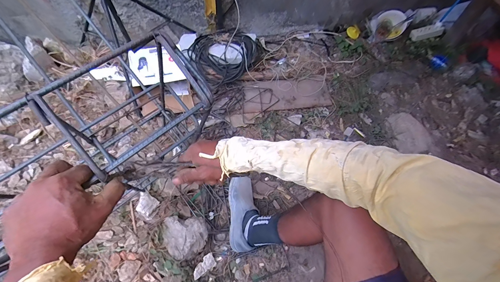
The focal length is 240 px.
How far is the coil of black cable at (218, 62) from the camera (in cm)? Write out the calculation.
Edges: (204, 78), (255, 35)
Physical size ≈ 32.8 cm
Apparent size = √((255 - 204)² + (78 - 35)²) = 67 px
Distance from the camera = focal length × physical size / apparent size = 240 × 32.8 / 67 = 117.5 cm
